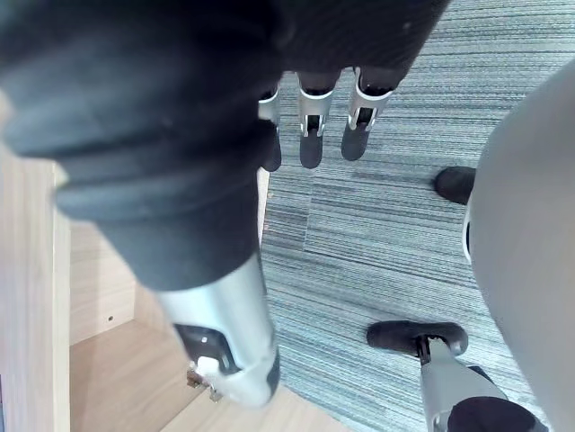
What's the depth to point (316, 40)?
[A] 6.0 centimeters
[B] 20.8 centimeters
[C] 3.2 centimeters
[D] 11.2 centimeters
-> A
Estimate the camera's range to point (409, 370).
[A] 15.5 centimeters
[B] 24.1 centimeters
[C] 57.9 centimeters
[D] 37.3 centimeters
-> C
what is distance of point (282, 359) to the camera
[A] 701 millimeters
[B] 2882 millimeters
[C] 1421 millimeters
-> A
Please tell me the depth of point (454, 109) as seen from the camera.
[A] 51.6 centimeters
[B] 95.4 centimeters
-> A
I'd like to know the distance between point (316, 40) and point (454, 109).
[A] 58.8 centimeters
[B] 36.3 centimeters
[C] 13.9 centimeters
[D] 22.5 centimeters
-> A
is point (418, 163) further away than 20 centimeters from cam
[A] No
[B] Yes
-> B
